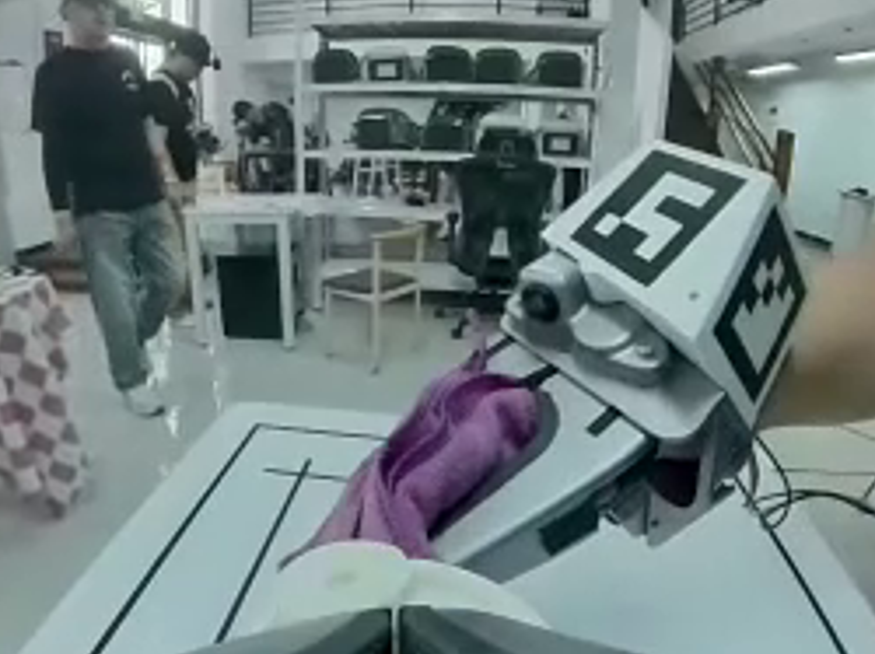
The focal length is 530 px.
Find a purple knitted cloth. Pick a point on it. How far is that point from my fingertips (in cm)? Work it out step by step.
Where the fingertips would meet: pixel (430, 605), depth ≈ 11.0 cm
Purple knitted cloth: pixel (470, 421), depth ≈ 20.2 cm
Ahead = object depth - fingertip depth = 20.2 - 11.0 = 9.2 cm
Right of the fingertips ≈ 2.2 cm
Down from the fingertips ≈ -3.0 cm
Distance = √(ahead² + right² + down²) = √(9.2² + 2.2² + (-3.0)²) = 9.9 cm
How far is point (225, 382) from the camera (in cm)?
263.1
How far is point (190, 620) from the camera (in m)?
0.345
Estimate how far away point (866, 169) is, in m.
4.719
